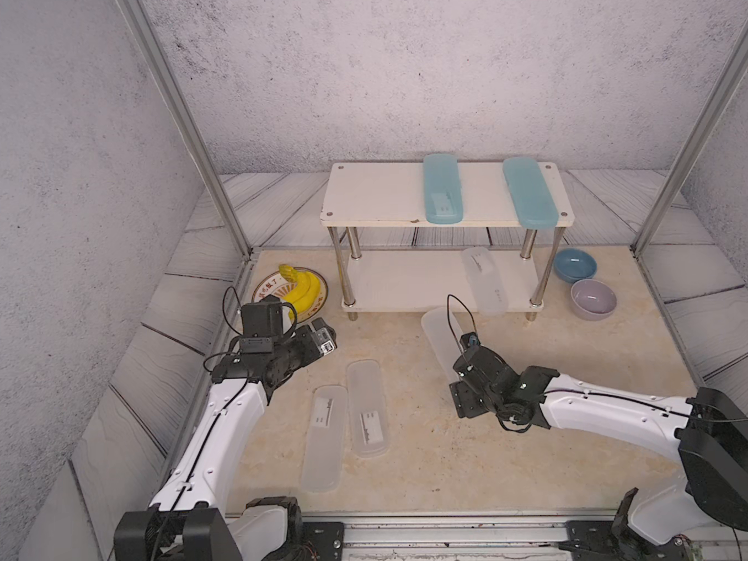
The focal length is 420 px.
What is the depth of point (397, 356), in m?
1.009
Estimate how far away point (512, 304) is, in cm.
102.3
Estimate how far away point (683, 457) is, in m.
0.435
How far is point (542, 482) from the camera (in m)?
0.819
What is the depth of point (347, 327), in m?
1.070
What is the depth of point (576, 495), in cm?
80.9
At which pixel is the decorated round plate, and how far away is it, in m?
(273, 283), 1.145 m
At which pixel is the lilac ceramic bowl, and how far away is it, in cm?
(591, 299), 108.1 cm
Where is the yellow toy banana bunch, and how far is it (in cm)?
(303, 291), 106.5 cm
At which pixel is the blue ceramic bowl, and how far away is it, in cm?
(572, 265), 116.9 cm
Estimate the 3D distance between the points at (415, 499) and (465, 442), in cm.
15.0
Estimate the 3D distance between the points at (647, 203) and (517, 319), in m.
0.506
